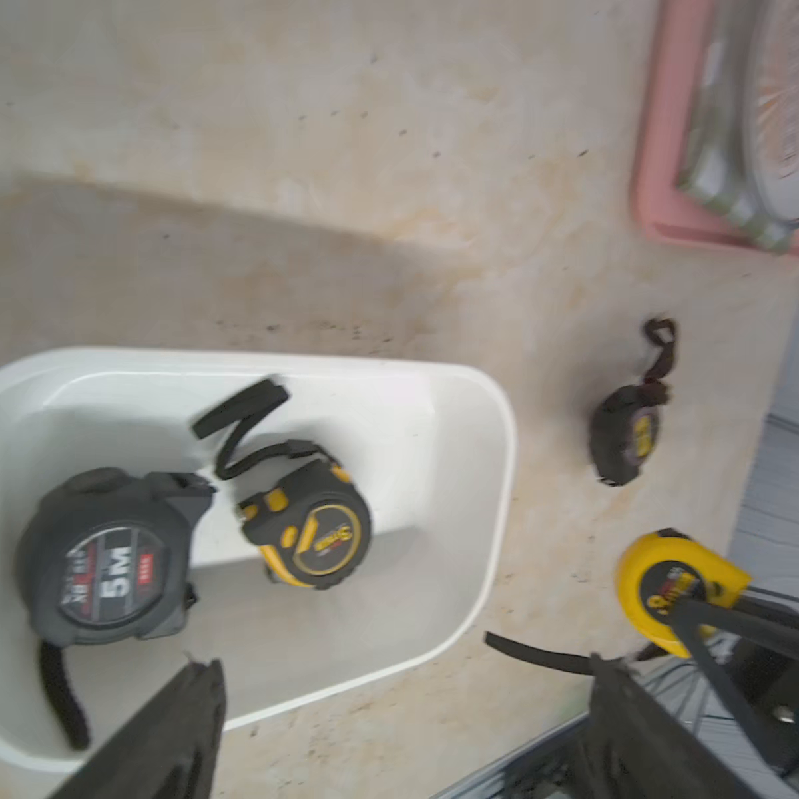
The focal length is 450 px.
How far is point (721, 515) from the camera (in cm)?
54.3
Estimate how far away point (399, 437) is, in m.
0.291
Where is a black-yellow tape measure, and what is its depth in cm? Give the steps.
Location: (308, 523)
Edge pixels: (240, 517), (335, 458)
Size in the image = √((335 − 240)² + (517 − 458)²) = 112 px
Real size ≈ 5.6 cm
Depth = focal length × real size ÷ size in the image = 450 × 5.6 ÷ 112 = 22.5 cm
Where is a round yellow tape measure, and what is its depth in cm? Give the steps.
Location: (668, 567)
Edge pixels: (643, 634), (701, 544)
Size in the image = √((701 − 643)² + (634 − 544)²) = 107 px
Real size ≈ 5.5 cm
Depth = focal length × real size ÷ size in the image = 450 × 5.5 ÷ 107 = 23.1 cm
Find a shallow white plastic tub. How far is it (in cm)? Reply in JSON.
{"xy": [68, 411], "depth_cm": 20.1}
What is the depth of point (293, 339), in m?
0.241
